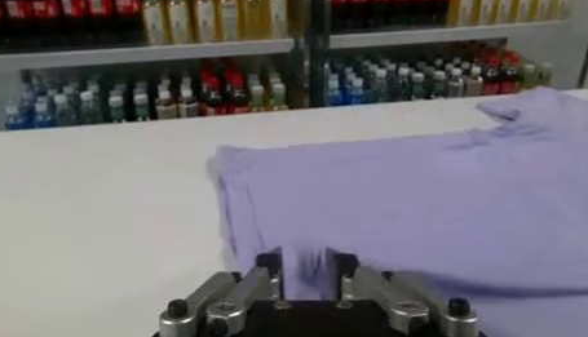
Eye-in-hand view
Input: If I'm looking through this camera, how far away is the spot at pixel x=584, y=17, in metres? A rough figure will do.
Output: 1.42
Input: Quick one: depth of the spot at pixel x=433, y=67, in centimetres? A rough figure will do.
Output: 161
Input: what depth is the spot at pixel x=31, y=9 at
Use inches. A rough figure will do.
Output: 44
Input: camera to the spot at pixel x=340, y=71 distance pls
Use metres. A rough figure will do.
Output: 1.54
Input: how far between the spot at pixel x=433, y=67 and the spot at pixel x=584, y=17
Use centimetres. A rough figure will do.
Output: 49
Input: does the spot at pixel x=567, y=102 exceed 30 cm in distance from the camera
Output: yes
